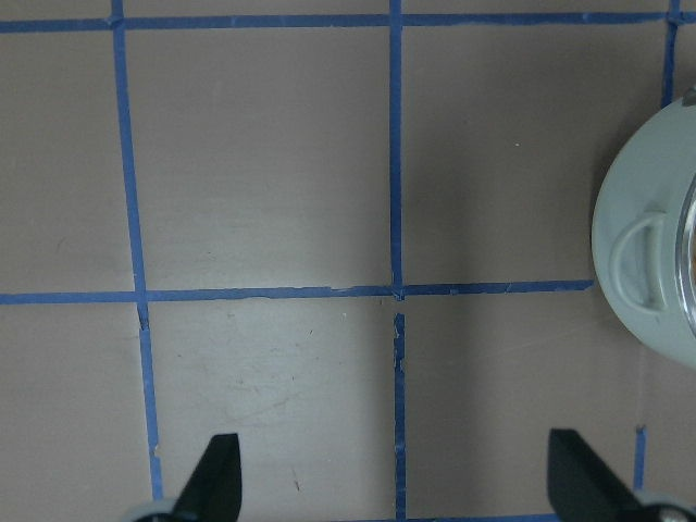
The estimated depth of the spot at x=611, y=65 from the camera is 45.0 cm.
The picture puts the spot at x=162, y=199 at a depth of 46.1 cm.
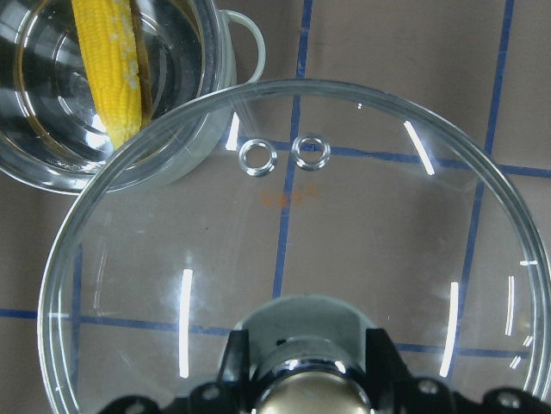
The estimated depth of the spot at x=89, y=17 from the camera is 36.7 cm.
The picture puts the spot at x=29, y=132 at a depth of 37.9 cm.
